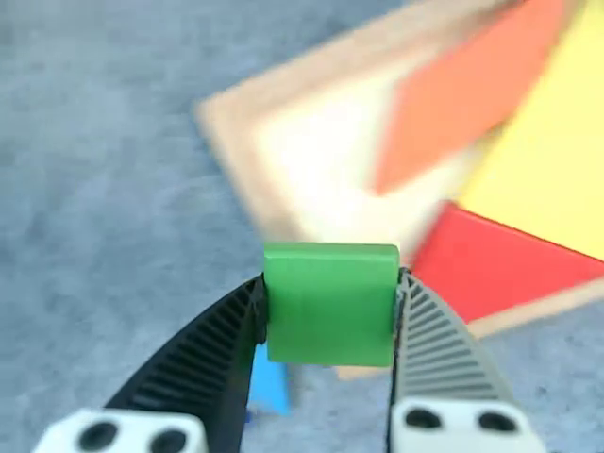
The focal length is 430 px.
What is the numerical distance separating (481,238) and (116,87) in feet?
0.416

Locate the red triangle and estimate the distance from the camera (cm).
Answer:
(491, 265), 14.8 cm

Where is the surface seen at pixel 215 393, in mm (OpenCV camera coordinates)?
(-17, 34, 87)

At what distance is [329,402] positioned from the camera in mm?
190

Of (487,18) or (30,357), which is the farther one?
(30,357)

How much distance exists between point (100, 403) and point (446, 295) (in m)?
0.157

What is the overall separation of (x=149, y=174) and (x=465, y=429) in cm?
11.9

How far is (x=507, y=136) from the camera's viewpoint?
5.02 inches

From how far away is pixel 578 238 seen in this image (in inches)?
5.60

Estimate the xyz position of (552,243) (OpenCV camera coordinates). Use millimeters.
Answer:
(85, 6, 144)

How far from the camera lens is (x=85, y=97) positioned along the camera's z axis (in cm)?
13.4

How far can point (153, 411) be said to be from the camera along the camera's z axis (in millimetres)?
80

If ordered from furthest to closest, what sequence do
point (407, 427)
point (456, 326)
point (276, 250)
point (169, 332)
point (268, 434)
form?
point (268, 434) > point (169, 332) > point (276, 250) > point (456, 326) > point (407, 427)

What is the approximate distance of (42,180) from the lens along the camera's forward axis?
0.478 feet

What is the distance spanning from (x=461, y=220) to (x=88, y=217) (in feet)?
0.422

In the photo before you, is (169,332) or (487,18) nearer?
(487,18)

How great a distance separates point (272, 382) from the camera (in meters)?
0.172

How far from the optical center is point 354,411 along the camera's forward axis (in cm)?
19.2
